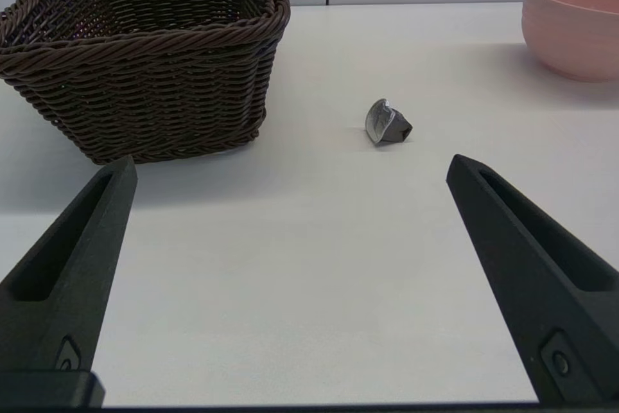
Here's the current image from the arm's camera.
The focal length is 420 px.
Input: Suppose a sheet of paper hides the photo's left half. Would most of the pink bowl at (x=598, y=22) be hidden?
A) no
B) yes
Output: A
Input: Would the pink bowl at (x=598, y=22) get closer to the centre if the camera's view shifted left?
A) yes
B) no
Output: B
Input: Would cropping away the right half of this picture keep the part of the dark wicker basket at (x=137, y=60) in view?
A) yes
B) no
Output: A
